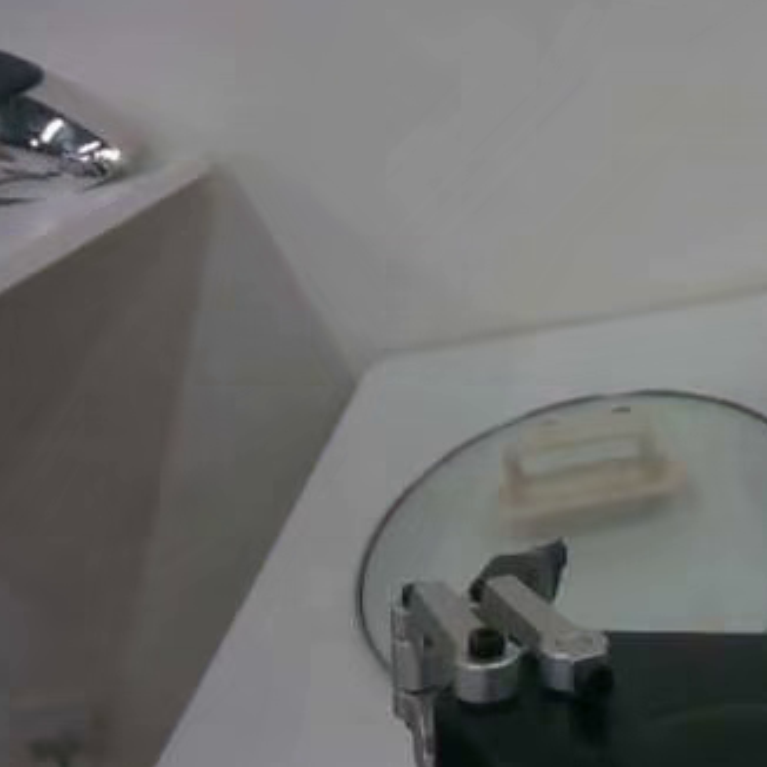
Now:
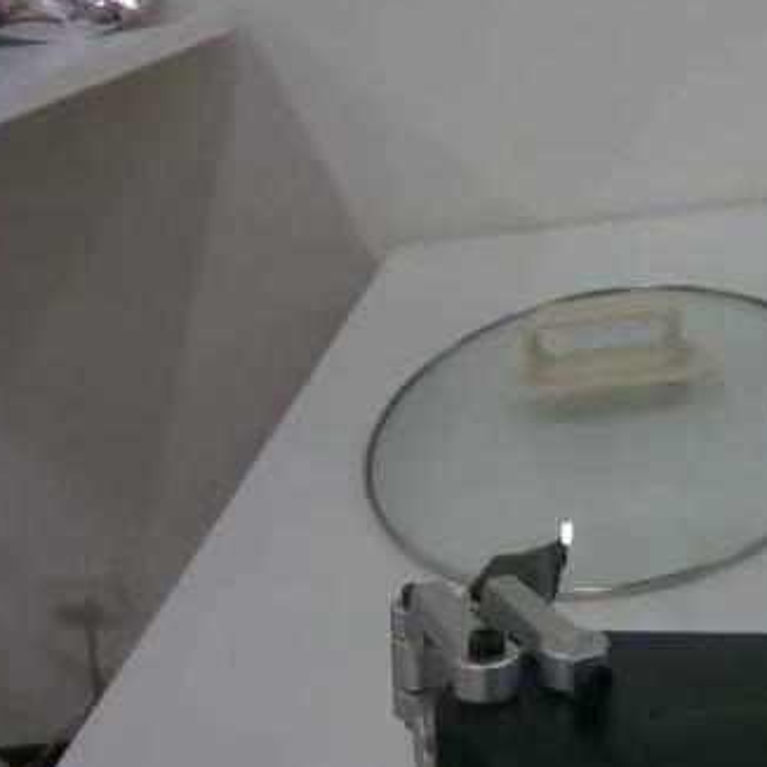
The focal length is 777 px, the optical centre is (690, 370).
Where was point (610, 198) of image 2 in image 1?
[580, 304]
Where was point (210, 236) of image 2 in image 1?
[190, 361]
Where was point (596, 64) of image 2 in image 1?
[560, 182]
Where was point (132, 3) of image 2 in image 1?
[117, 156]
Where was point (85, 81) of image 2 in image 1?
[75, 240]
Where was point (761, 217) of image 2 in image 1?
[725, 315]
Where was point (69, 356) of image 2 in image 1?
[47, 486]
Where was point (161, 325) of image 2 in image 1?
[141, 450]
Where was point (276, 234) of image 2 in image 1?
[256, 355]
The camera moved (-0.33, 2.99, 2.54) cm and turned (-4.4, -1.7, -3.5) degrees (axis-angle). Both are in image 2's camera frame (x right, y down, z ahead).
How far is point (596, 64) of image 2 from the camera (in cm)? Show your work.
Match in image 1: (560, 182)
Lens distortion: small
Without the rotation = (560, 182) rotated by (4.4, 1.7, 3.5) degrees = (595, 111)
Disparity in y = 111 - 64 = 47 px
Pixels from centre = 111 - 370 = -259 px
Depth = (focal length · move down - pixels from centre · move ahead) / disparity = (777 · 2.99 - (-259) · 2.54) / 47 = (2323.23 - (-657.86)) / 47 = 2981.09 / 47 = 63.4 cm
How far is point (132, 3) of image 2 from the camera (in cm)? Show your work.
Match in image 1: (117, 156)
Lens distortion: too large to triangulate
Depth ≈ 52.6 cm
